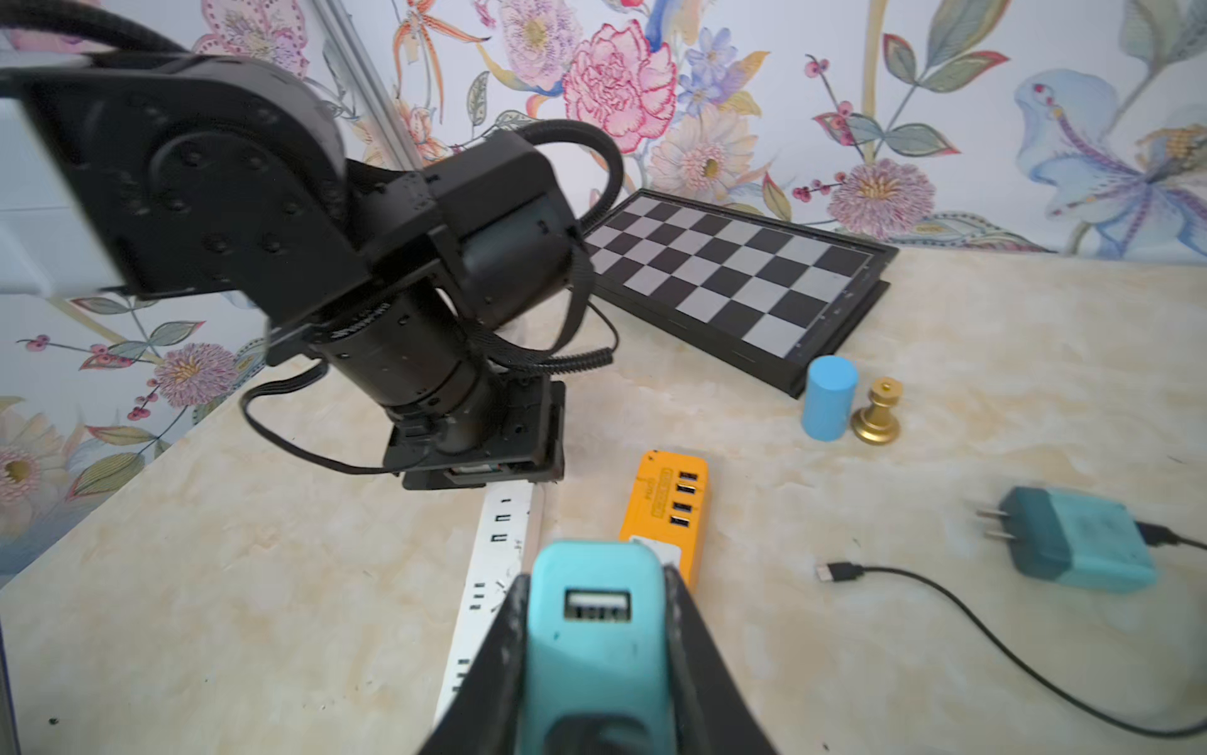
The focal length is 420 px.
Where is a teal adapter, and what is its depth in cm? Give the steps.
Pixel: (1075, 536)
Opposite edges: (1062, 584), (1078, 492)
Size in pixels = sqrt((1078 - 1062)**2 + (584 - 492)**2) = 93 px
Real size ~ 4.8 cm
Distance = focal length * real size / size in pixels = 420 * 4.8 / 93 = 21.7 cm
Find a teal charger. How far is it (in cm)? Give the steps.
Pixel: (597, 677)
Opposite edges: (527, 648), (666, 648)
Size in pixels = 666 - 527 = 139 px
Real size ~ 2.5 cm
Distance = focal length * real size / size in pixels = 420 * 2.5 / 139 = 7.6 cm
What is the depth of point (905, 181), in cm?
42.3
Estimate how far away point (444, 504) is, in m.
0.375
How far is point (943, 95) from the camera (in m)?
0.367
